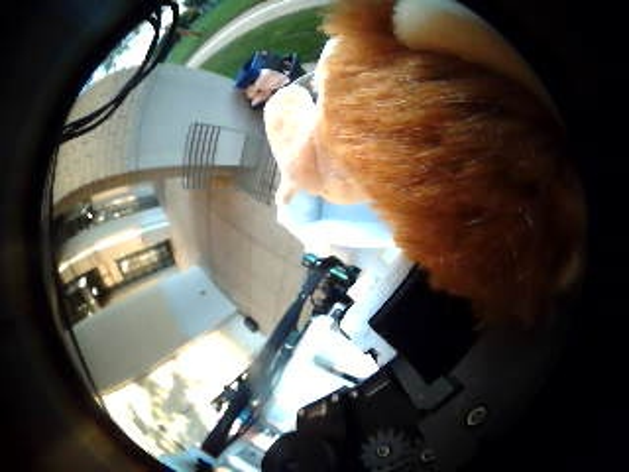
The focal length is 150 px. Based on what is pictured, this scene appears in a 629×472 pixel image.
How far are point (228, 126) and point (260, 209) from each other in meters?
0.927

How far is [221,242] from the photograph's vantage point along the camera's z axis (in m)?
2.333

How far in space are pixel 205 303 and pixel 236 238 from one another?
1994mm

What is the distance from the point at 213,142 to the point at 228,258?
6.323 feet

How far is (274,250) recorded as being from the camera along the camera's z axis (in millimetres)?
1697

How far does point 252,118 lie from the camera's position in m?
1.160

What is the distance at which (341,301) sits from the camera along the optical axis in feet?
1.958

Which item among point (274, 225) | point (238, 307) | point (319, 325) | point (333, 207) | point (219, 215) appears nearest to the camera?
point (319, 325)

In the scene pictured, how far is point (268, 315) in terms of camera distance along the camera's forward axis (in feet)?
7.145

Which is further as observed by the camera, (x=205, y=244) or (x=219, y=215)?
(x=205, y=244)

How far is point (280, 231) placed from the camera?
157.8 cm

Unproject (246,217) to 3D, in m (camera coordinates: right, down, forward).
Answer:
(-0.858, -0.187, 1.809)

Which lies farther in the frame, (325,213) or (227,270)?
(227,270)

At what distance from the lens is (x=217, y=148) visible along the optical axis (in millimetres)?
1022

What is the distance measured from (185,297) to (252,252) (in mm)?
2436

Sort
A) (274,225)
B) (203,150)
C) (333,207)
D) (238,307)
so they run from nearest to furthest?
(333,207), (203,150), (274,225), (238,307)

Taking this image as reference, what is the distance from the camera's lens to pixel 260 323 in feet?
7.933

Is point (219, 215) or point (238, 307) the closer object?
point (219, 215)

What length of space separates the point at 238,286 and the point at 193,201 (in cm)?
207.0

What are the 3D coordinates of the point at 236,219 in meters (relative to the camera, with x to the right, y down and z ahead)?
(-1.065, -0.175, 1.926)

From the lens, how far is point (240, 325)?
2.546 m

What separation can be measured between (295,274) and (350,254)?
4.233 feet

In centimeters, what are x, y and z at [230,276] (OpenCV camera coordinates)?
(-151.6, 81.6, 245.8)
